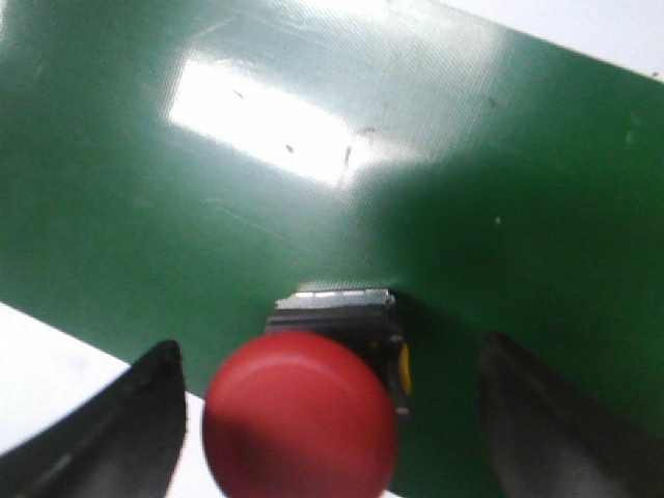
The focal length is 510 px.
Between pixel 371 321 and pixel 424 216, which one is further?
pixel 424 216

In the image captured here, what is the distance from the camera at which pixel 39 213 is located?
18.5 cm

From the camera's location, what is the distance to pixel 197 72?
17.2 cm

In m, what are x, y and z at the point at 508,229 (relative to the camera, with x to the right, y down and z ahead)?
(0.056, -0.002, 0.160)

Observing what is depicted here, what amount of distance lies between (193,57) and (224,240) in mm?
62

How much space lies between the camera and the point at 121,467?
3.29 inches

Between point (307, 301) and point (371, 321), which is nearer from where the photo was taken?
point (371, 321)

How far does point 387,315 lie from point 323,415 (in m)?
0.039

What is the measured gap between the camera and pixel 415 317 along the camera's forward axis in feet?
0.548

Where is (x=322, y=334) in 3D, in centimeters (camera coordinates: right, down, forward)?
(-0.2, 2.4, 12.7)

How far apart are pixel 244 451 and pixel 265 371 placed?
16mm

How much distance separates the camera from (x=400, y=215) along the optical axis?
0.165 metres

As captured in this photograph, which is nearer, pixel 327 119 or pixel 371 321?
pixel 371 321

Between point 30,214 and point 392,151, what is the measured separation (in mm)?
131

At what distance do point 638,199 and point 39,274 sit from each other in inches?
7.94

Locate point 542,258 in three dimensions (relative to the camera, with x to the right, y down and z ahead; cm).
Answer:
(6.6, 0.7, 16.0)

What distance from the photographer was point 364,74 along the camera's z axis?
16.3 cm

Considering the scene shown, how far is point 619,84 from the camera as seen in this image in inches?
5.97

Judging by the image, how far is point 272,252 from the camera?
6.80 inches

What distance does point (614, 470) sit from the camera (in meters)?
0.065

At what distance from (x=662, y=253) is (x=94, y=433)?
0.157 metres
